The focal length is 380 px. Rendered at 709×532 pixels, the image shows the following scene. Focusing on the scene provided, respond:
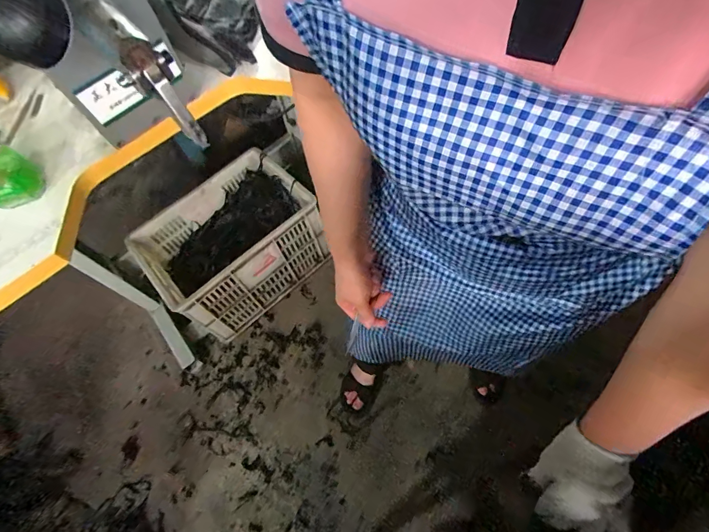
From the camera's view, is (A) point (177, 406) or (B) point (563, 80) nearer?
(B) point (563, 80)

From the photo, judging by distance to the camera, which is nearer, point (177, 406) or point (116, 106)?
point (116, 106)

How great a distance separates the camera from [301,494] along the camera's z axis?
109.6 centimetres

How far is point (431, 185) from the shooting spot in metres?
0.260

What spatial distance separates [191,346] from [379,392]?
0.664 metres

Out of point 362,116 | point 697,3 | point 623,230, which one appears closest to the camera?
point 697,3

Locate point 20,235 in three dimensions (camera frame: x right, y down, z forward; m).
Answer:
(-0.819, -0.076, 0.921)

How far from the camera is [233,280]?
1.132 metres

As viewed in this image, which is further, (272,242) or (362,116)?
(272,242)

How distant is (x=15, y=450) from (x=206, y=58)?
1.290 metres

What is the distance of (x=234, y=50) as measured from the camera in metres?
0.778

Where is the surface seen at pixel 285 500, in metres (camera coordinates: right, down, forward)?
(-0.202, 0.684, 1.094)

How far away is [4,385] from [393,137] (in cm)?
150.2

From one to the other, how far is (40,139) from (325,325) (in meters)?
0.907

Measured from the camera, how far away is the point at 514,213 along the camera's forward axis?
0.237 metres

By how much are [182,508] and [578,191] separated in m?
1.312

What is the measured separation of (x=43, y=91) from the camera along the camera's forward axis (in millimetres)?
819

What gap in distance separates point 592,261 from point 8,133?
3.474ft

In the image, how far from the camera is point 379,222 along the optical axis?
548mm

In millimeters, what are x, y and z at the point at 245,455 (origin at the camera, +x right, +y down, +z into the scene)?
(-336, 586, 1161)

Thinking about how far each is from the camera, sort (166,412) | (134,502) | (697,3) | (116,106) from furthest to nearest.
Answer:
(166,412) → (134,502) → (116,106) → (697,3)

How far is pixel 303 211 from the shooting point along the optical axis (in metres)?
1.144

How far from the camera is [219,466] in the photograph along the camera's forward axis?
3.750 feet
